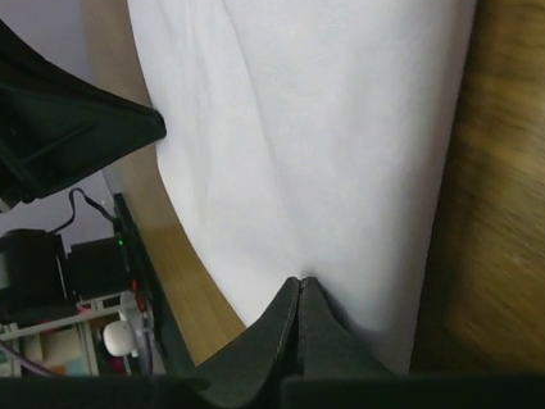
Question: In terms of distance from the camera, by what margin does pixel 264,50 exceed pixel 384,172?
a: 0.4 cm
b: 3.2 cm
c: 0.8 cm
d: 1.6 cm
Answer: b

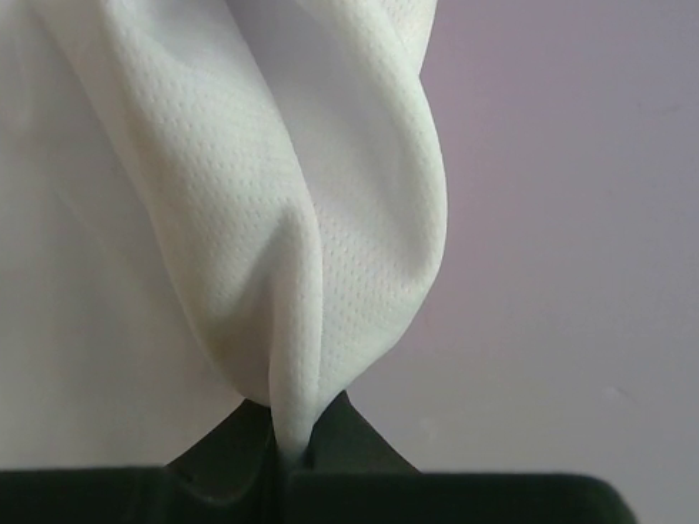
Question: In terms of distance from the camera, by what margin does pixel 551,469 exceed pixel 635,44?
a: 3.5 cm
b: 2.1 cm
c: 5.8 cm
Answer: c

